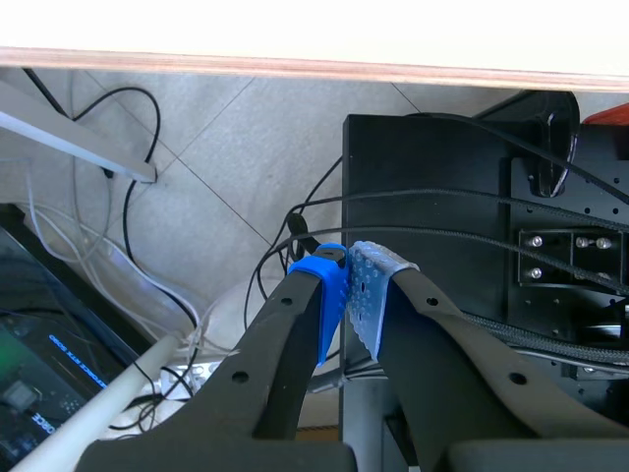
Query: Of the two, point (x=536, y=250) and point (x=530, y=383), which is closest to the camera?
Result: Point (x=530, y=383).
Query: Of the two, point (x=360, y=112) and point (x=479, y=150), which is closest to the camera?
Result: Point (x=479, y=150).
Query: Of the two, the black stand located at (x=442, y=202) and point (x=50, y=235), which is closest to the camera?
Result: The black stand located at (x=442, y=202).
Query: What distance separates point (x=508, y=275) from the camera (centimetres)? Round it.
Result: 37 cm.
Query: From the camera, how far is point (x=565, y=100) (centimetres)? Round it.
Result: 34 cm.
Query: How distant is point (x=479, y=150) from the black stand located at (x=442, y=202) (centimetres)? Round it.
Result: 6 cm.
Query: Q: distance between point (x=530, y=383) and point (x=565, y=100) (centimetres)? Round it.
Result: 37 cm.
